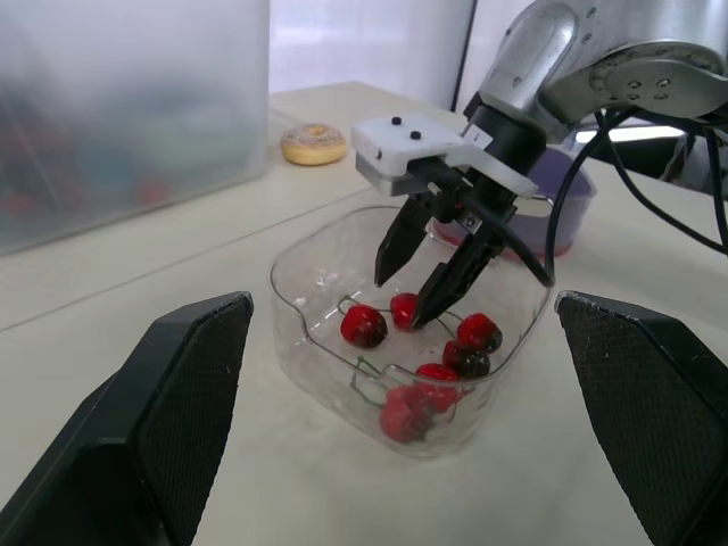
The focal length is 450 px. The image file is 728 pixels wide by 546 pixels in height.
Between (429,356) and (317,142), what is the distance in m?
0.360

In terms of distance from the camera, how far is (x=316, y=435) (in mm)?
263

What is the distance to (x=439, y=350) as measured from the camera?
0.326m

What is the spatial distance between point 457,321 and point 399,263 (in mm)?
66

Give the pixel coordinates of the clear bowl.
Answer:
(297, 314)

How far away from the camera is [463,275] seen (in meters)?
0.286

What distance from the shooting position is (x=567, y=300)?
3.89 inches

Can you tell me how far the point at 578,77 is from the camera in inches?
8.76

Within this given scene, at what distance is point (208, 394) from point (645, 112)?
258 mm

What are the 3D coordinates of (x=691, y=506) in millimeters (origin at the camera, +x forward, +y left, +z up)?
(62, -46, -33)

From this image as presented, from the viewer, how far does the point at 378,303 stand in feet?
1.169

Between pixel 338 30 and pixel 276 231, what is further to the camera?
pixel 338 30

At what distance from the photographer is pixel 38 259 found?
376 millimetres

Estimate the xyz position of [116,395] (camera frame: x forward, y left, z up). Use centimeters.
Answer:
(6.0, 3.4, -1.7)

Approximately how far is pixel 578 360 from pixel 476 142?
0.619 feet

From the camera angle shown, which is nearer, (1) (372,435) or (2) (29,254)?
(1) (372,435)

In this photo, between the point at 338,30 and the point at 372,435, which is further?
the point at 338,30

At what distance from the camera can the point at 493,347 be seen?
12.48 inches
